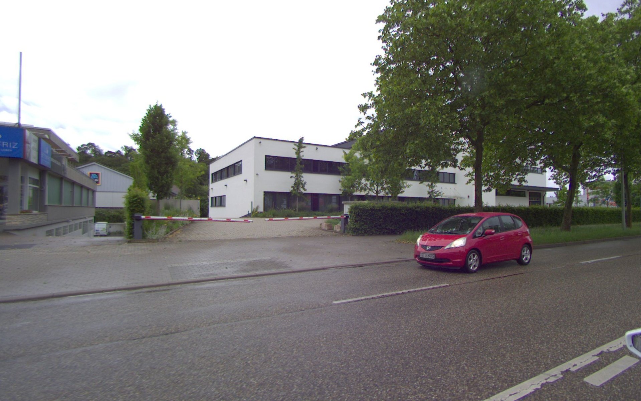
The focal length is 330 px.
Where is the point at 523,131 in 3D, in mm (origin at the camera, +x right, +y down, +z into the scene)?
(14913, -5066, 24376)

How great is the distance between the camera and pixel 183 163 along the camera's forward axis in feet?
75.0

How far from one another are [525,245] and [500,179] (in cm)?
1452

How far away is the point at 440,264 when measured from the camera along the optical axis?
9.30 m

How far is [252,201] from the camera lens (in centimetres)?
3070

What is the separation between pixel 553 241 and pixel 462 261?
34.1ft

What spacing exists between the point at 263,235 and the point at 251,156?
1698 centimetres

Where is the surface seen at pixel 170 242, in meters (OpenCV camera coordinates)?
(-5.97, 1.48, 12.83)

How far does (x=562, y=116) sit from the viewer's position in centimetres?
1420

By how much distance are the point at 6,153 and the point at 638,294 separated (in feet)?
79.6

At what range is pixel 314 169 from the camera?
3425 centimetres

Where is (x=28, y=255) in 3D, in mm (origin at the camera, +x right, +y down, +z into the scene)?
(-8613, 1483, 9628)

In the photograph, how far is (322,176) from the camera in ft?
113

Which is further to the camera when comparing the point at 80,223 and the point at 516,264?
the point at 80,223

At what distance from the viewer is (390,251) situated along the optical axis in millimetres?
11779

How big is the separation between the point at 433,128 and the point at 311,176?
22.2 m

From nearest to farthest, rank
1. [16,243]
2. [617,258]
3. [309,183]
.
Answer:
[617,258]
[16,243]
[309,183]

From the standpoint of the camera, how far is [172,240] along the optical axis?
1325 centimetres

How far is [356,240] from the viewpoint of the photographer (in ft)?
48.3

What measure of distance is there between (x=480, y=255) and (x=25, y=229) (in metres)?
23.2

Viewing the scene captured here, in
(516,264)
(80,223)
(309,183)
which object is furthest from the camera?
(80,223)

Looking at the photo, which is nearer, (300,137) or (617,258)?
(617,258)
